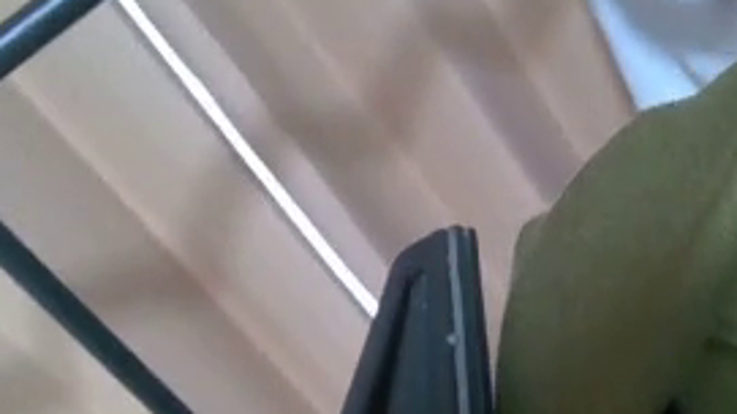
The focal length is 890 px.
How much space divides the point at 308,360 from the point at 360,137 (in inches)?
8.98

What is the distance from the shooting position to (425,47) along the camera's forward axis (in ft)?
2.577

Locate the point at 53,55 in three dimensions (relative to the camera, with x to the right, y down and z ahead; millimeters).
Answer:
(-240, -114, 712)

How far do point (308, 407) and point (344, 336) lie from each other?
0.085 meters

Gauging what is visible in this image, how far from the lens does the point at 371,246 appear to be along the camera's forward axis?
838 mm

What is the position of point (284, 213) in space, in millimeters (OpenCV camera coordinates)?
(-74, 7, 803)

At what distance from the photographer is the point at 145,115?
74.3 cm

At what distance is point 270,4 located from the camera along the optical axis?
0.737 meters

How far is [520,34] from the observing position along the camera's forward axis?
2.642 ft

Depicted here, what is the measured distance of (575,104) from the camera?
84.4cm

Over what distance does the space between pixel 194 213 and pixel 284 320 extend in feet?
0.448

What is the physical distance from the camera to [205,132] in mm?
759

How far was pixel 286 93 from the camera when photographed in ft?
2.517

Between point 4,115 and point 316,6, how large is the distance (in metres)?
0.260

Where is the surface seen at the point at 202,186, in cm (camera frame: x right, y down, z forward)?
(-14.0, -1.6, 77.6)

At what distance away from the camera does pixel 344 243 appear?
2.717 ft

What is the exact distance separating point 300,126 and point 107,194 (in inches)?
6.75

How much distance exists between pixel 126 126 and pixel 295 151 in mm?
140
